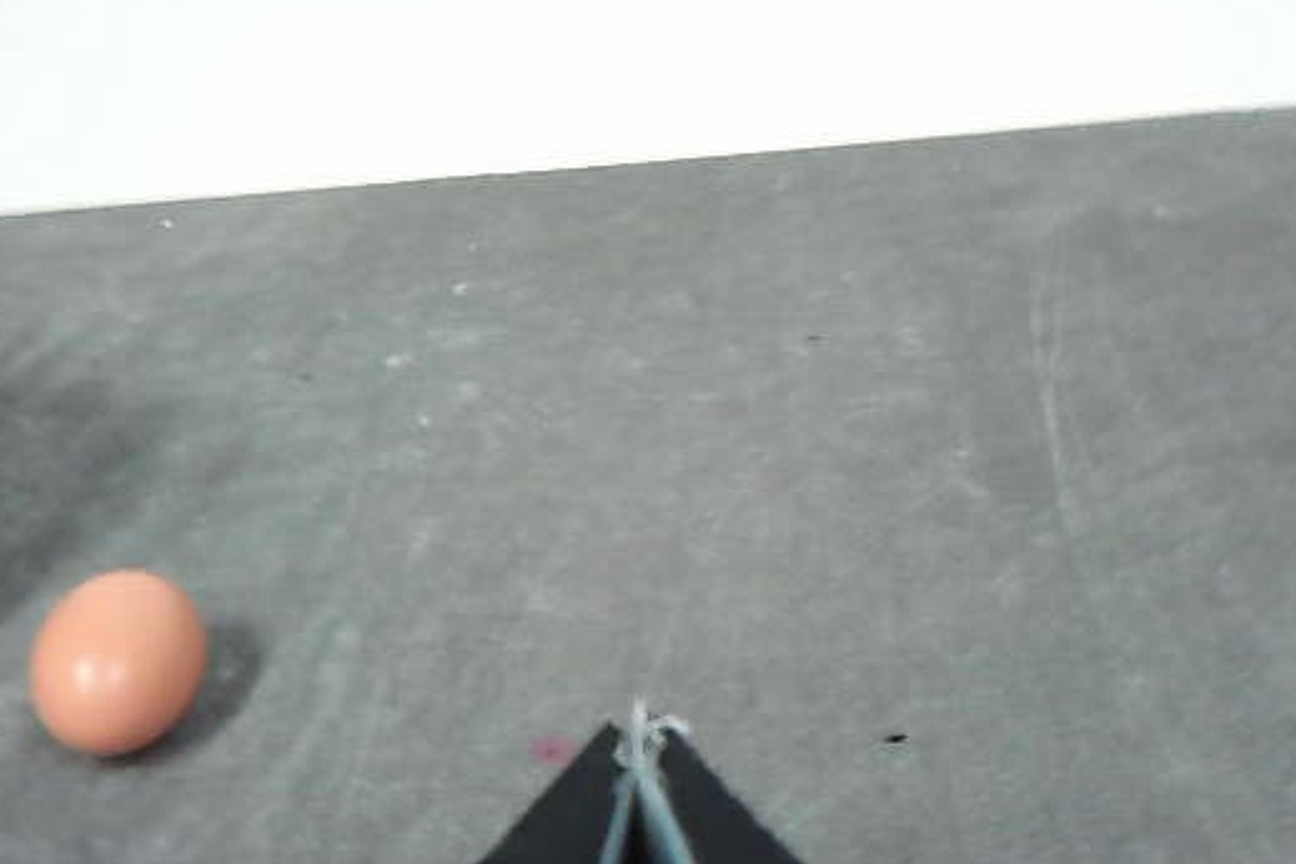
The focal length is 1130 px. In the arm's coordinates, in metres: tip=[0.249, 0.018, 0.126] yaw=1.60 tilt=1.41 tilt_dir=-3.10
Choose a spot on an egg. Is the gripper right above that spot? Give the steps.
Egg: at (116, 659)
Where the gripper would land: below the picture
Offset right in the picture ≈ -0.141 m
Offset up in the picture ≈ 0.131 m
Picture right, in the arm's axes = (cos(yaw), sin(yaw)) = (cos(1.60), sin(1.60)) = (-0.029, 1.000)
Picture up, in the arm's axes = (-sin(yaw), cos(yaw)) = (-1.000, -0.029)
Move = offset right · picture right + offset up · picture up = -0.141 · (-0.029, 1.000) + 0.131 · (-1.000, -0.029) = (-0.127, -0.145) m
Target = tip + move = (0.249, 0.018) + (-0.127, -0.145) = (0.122, -0.127) m
Distance to move = √((-0.127)² + (-0.145)²) = 0.193 m
Lined up (within 0.02 m)? 0.193 ≥ 0.02, so no
